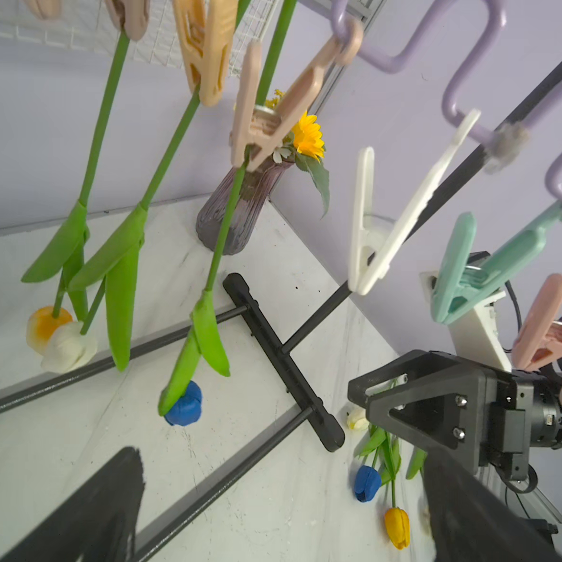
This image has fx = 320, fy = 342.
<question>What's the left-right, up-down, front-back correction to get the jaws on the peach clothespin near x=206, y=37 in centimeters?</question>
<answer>left by 3.3 centimetres, up by 11.2 centimetres, forward by 9.6 centimetres</answer>
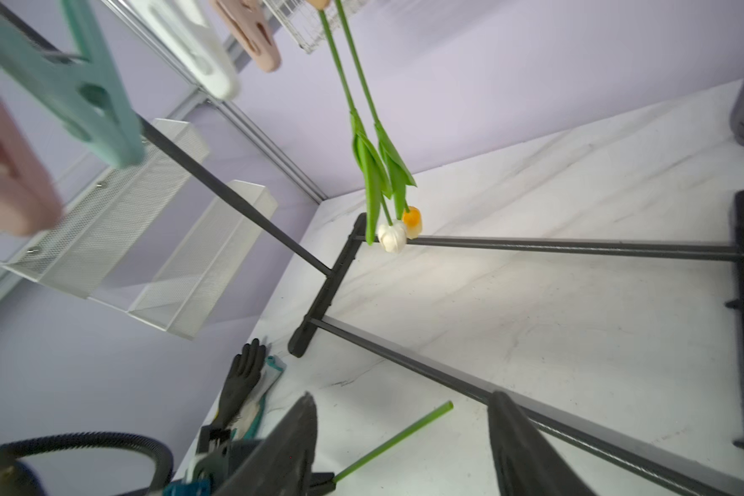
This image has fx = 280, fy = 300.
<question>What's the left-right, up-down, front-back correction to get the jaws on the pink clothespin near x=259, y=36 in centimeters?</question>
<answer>left by 8.6 centimetres, up by 11.8 centimetres, forward by 14.2 centimetres</answer>
